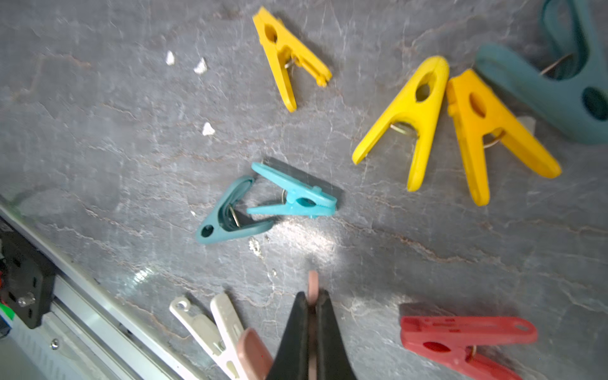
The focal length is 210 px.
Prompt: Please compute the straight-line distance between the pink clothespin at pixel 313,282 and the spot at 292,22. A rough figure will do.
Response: About 0.14 m.

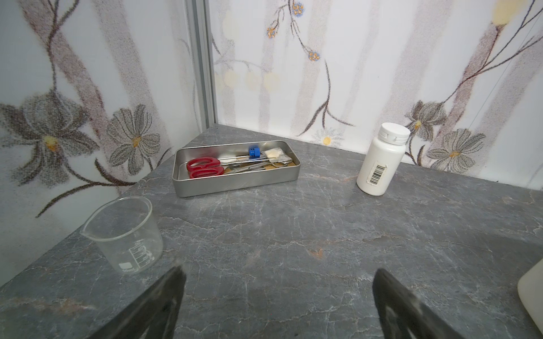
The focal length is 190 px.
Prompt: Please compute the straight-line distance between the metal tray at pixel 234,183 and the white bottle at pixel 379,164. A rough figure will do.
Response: About 0.22 m.

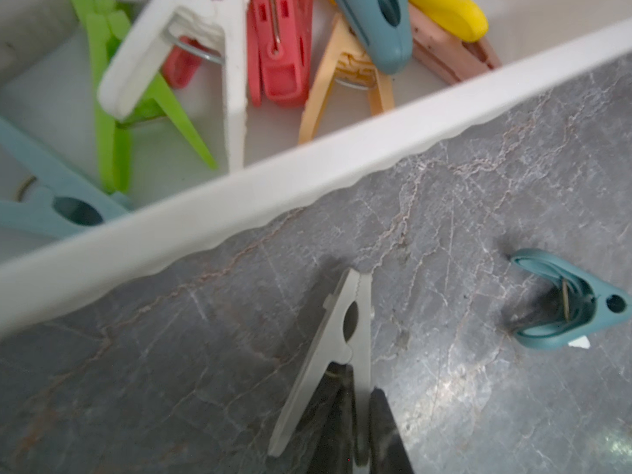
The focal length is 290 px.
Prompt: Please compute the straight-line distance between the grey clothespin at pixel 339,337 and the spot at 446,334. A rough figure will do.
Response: About 0.04 m.

